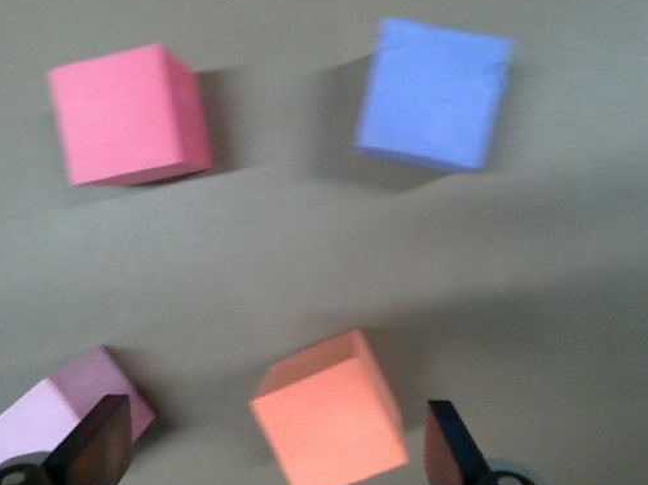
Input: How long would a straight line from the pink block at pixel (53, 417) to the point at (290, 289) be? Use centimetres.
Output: Around 14.7 centimeters
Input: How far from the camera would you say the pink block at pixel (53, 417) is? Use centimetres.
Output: Around 26.2 centimeters
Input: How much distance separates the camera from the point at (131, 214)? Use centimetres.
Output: Around 31.1 centimeters
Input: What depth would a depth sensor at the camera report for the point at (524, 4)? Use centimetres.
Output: Around 28.8 centimeters
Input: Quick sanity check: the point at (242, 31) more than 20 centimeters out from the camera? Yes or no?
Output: Yes
